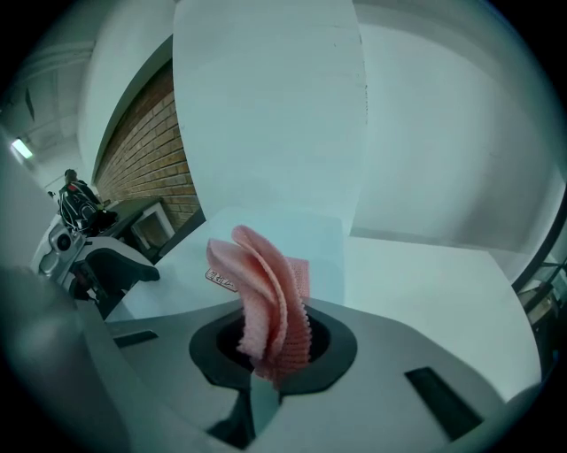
Prompt: camera to the surface at <264, 165> distance pls
In mm, please.
Response: The depth is 242 millimetres.

Prompt: Estimate the camera's range to the surface at <195, 203>. In mm, please.
Response: Roughly 656 millimetres from the viewpoint.

Prompt: distance camera the surface at <274, 142>
In mm, please.
Response: Roughly 212 millimetres.

